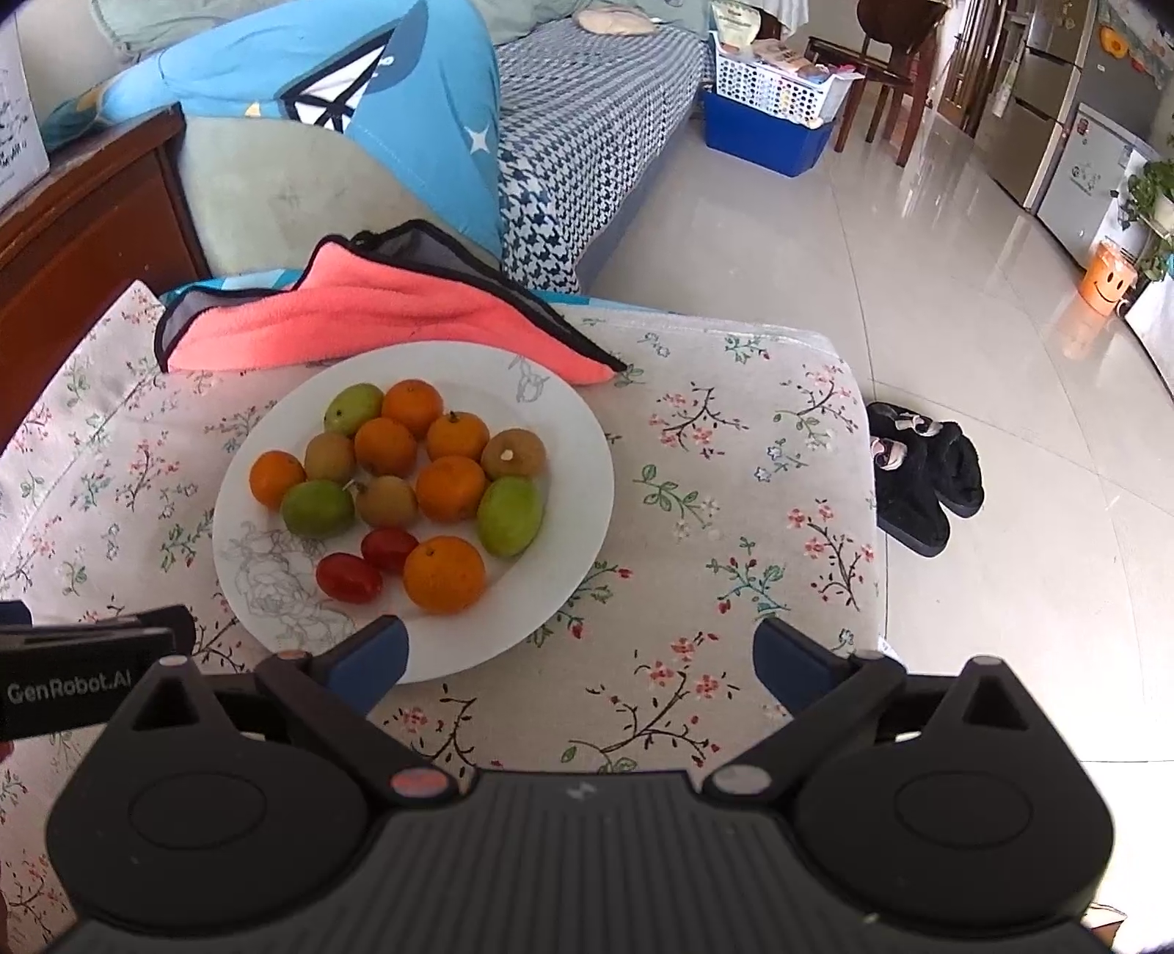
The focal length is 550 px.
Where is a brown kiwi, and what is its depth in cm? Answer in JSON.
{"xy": [515, 452], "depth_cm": 24.4}
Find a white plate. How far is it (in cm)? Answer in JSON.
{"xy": [263, 564], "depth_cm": 22.4}
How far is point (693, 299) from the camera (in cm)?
92.6
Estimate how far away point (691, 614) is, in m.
0.235
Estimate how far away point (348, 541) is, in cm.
24.0
